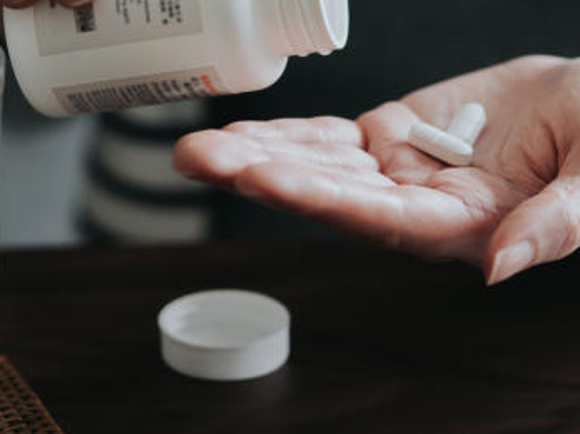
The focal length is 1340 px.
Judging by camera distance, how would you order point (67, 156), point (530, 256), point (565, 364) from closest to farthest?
point (530, 256) → point (565, 364) → point (67, 156)

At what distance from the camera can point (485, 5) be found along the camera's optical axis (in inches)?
41.9

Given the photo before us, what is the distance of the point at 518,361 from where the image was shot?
62cm

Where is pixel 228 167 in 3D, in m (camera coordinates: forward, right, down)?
(0.55, -0.03, -0.02)

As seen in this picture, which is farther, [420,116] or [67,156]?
[67,156]

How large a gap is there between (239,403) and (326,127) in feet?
0.51

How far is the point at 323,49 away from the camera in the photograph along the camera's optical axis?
59 cm

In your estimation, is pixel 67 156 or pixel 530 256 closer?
pixel 530 256

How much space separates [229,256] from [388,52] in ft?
1.37

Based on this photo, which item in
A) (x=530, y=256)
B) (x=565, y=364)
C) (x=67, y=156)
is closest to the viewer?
(x=530, y=256)

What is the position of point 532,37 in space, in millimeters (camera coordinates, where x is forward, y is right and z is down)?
(1067, 195, -144)

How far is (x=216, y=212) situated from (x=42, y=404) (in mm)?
638

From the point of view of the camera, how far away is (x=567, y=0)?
1.05m

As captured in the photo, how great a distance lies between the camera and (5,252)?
74 cm

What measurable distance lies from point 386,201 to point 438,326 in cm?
13

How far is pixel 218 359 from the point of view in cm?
60

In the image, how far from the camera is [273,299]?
659mm

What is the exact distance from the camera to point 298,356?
62cm

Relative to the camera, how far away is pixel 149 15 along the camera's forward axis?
58 centimetres

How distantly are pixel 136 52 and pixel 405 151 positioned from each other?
6.0 inches

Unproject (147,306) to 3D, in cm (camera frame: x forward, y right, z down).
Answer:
(67, -7, 4)

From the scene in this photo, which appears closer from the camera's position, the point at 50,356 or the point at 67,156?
the point at 50,356

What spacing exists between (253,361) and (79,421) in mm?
81
